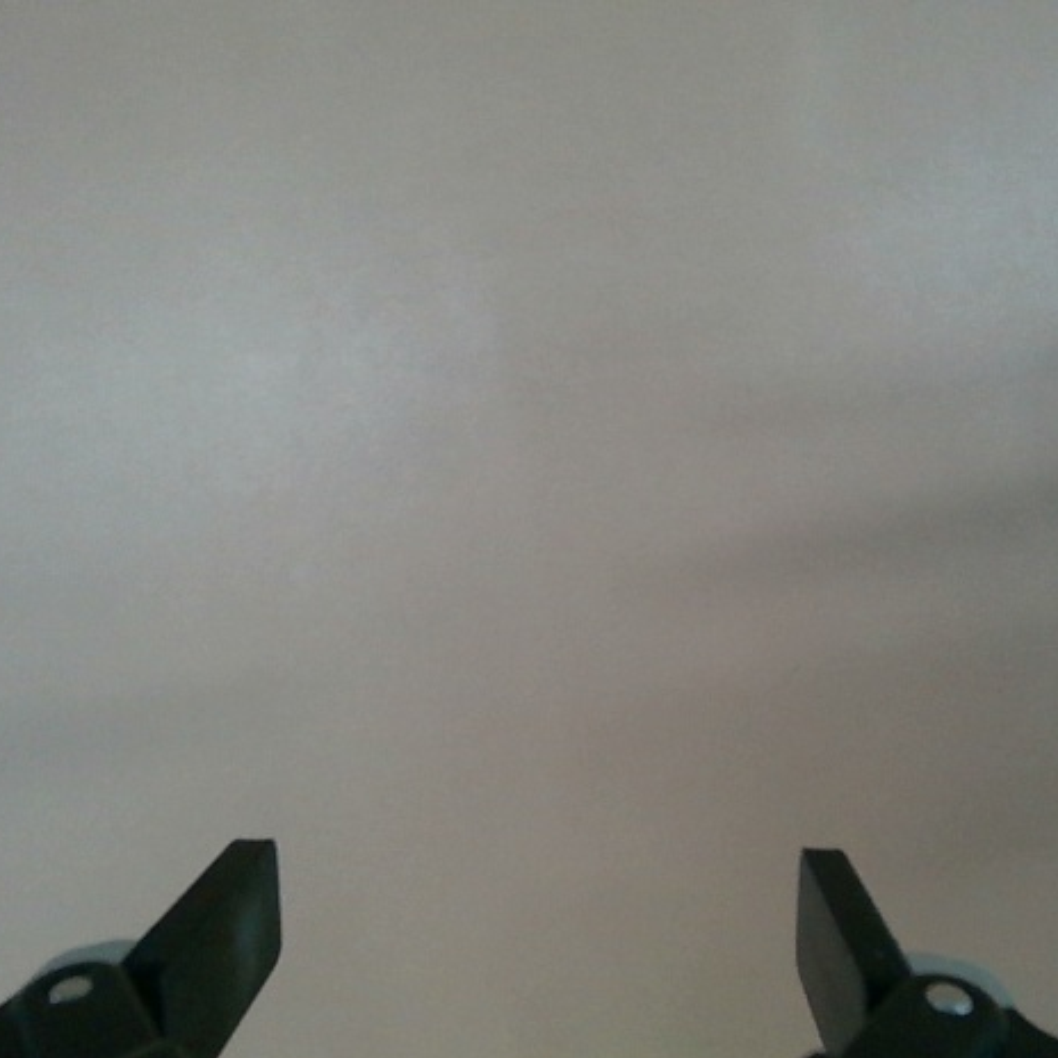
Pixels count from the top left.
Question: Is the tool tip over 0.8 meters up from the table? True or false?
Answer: false

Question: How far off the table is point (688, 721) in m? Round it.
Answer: 0.00

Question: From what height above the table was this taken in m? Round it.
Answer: 0.53

